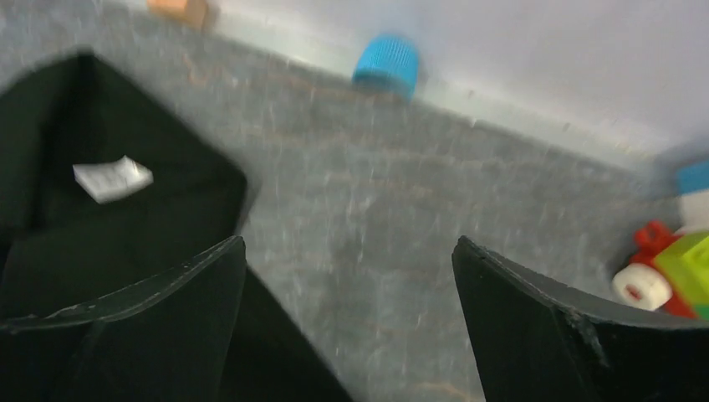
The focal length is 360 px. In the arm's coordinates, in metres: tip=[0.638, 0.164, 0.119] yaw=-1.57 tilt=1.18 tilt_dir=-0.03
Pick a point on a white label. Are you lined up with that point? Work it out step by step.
White label: pixel (109, 180)
Spot straight below the gripper: (339, 267)
Gap right in the picture ≈ -0.143 m
Gap up in the picture ≈ 0.050 m
Picture right, in the arm's axes = (cos(yaw), sin(yaw)) = (cos(-1.57), sin(-1.57)) = (0.001, -1.000)
Picture up, in the arm's axes = (-sin(yaw), cos(yaw)) = (1.000, 0.001)
Move = gap right · picture right + gap up · picture up = -0.143 · (0.001, -1.000) + 0.050 · (1.000, 0.001) = (0.050, 0.143) m
Target = tip + move = (0.638, 0.164) + (0.050, 0.143) = (0.688, 0.307) m
Length of the move = √(0.050² + 0.143²) = 0.151 m
Lined up (within 0.02 m)? 0.151 ≥ 0.02, so no
